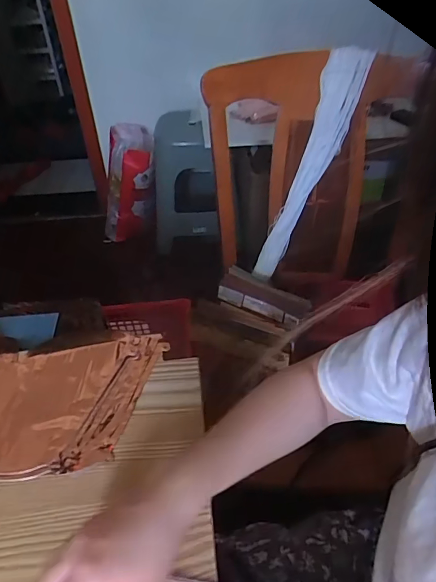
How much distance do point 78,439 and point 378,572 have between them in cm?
32.4

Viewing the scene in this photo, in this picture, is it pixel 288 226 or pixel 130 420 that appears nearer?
pixel 130 420

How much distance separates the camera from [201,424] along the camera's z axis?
1.572 ft

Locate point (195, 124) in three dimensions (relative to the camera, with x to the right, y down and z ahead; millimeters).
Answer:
(-110, -821, 2211)

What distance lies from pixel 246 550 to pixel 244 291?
52.7 centimetres

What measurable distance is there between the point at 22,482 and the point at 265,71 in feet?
2.63

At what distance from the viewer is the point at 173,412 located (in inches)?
19.35

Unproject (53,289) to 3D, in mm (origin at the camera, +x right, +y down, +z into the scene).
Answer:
(-761, -7, 2072)

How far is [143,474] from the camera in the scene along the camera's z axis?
439 mm

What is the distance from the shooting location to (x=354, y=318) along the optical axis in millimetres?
1119

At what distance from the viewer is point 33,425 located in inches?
18.57

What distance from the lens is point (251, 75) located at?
0.86 m

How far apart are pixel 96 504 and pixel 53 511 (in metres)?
0.04

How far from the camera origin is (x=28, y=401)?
1.661 feet

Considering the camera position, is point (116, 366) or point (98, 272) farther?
point (98, 272)

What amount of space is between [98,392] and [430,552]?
35.6 centimetres

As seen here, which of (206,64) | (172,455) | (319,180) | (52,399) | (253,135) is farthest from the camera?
(206,64)

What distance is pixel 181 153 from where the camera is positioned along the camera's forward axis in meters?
1.97

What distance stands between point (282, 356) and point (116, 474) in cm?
43.3

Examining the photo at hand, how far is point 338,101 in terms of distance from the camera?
3.013 feet

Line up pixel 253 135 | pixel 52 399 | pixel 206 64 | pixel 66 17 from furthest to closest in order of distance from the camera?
pixel 206 64 → pixel 253 135 → pixel 66 17 → pixel 52 399

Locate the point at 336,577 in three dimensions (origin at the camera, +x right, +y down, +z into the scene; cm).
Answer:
(12.7, 30.7, 48.0)

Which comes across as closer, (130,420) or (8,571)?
(8,571)
